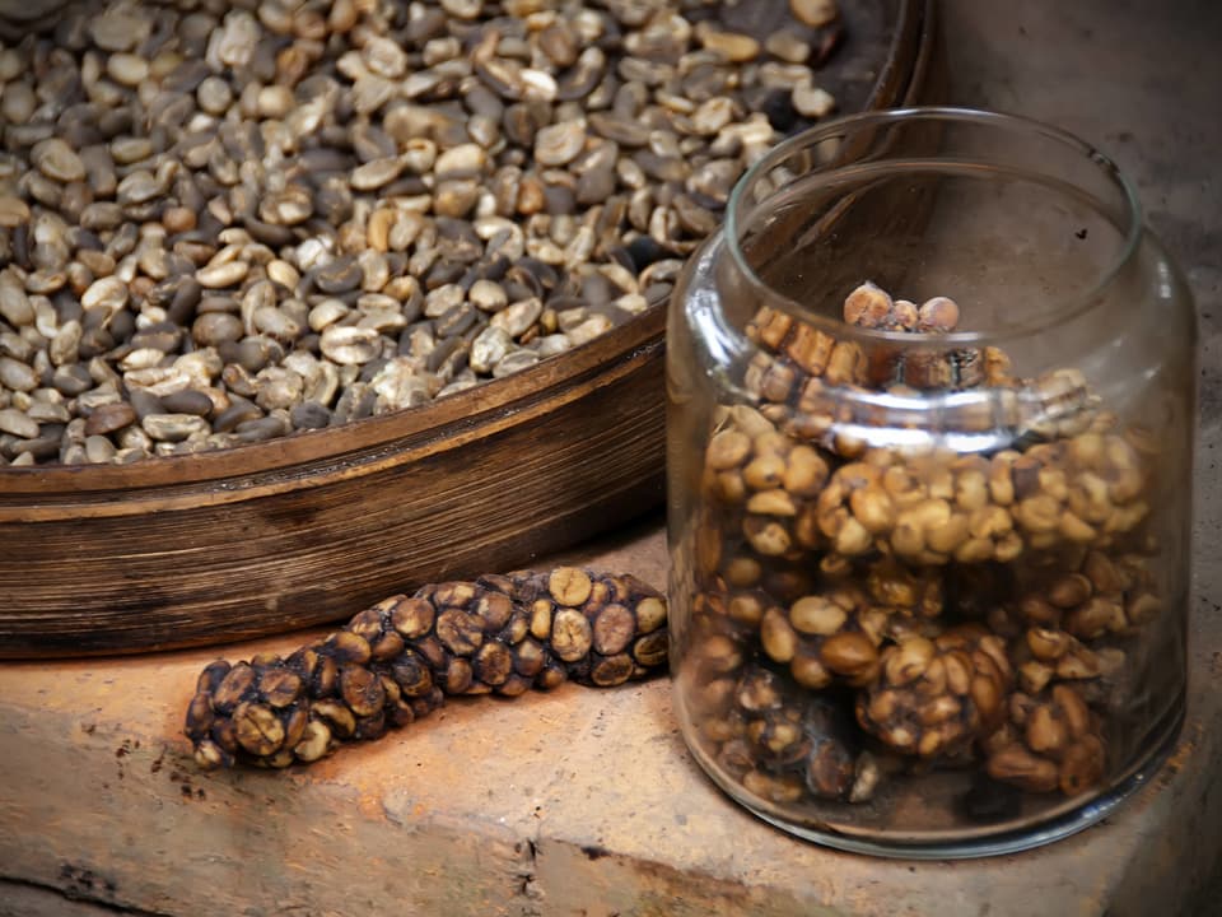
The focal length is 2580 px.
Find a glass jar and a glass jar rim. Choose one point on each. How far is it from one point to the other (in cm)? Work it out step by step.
Glass jar: pixel (932, 485), depth: about 48.8 cm
Glass jar rim: pixel (956, 117), depth: about 54.8 cm
Difference across the image: about 7.8 cm
Depth difference = 54.8 - 48.8 = 6.0 cm
Distance = sqrt(difference across the image^2 + depth difference^2) = sqrt(7.8^2 + 6.0^2) = 9.8 cm
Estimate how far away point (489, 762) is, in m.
0.571
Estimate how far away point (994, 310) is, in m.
0.585
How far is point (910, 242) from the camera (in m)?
0.573
